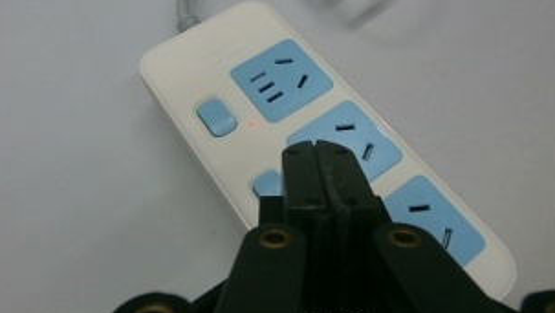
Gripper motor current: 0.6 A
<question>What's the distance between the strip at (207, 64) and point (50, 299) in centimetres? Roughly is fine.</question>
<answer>The distance is about 12 cm.</answer>
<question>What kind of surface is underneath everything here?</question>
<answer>A plain, light grey surface</answer>
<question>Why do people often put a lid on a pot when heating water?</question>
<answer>A lid keeps the heat in, so the water boils sooner.</answer>
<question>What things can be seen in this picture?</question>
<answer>A white power strip with blue sockets and switches, part of its grey cord, and a black gripper are in view.</answer>
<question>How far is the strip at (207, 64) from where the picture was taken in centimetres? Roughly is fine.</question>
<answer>18 cm.</answer>
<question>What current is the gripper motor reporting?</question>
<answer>The gripper motor current is 0.6 A.</answer>
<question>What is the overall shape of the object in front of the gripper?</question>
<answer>It is a long rectangle with rounded corners.</answer>
